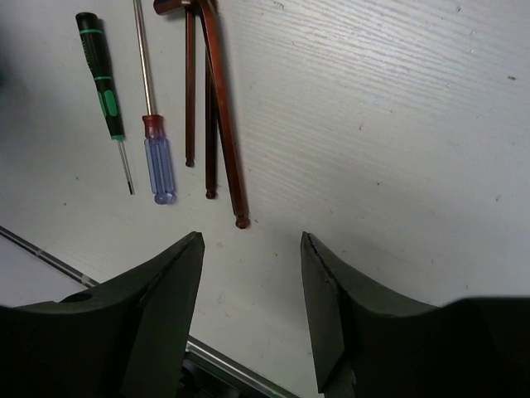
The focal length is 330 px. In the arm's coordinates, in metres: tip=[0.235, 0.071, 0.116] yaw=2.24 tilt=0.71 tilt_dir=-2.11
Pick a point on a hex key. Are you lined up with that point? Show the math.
Hex key: pixel (236, 192)
Going straight down, the gripper lands at: (298, 195)
Gap right in the picture ≈ -0.047 m
Gap up in the picture ≈ 0.000 m
Picture right, in the arm's axes = (cos(yaw), sin(yaw)) = (cos(2.24), sin(2.24)) = (-0.620, 0.784)
Picture up, in the arm's axes = (-sin(yaw), cos(yaw)) = (-0.784, -0.620)
Move = gap right × picture right + gap up × picture up = -0.047 × (-0.620, 0.784) + 0.000 × (-0.784, -0.620) = (0.029, -0.037) m
Goal = tip + move = (0.235, 0.071) + (0.029, -0.037) = (0.264, 0.034) m
Distance to move = √(0.029² + (-0.037)²) = 0.047 m
Lined up (within 0.02 m)? 0.047 ≥ 0.02, so no
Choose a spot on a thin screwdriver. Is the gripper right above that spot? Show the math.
Thin screwdriver: pixel (89, 25)
Going straight down, the gripper lands at: (298, 195)
Gap right in the picture ≈ -0.167 m
Gap up in the picture ≈ 0.128 m
Picture right, in the arm's axes = (cos(yaw), sin(yaw)) = (cos(2.24), sin(2.24)) = (-0.620, 0.784)
Picture up, in the arm's axes = (-sin(yaw), cos(yaw)) = (-0.784, -0.620)
Move = gap right × picture right + gap up × picture up = -0.167 × (-0.620, 0.784) + 0.128 × (-0.784, -0.620) = (0.003, -0.210) m
Goal = tip + move = (0.235, 0.071) + (0.003, -0.210) = (0.238, -0.139) m
Distance to move = √(0.003² + (-0.210)²) = 0.210 m
Lined up (within 0.02 m)? 0.210 ≥ 0.02, so no
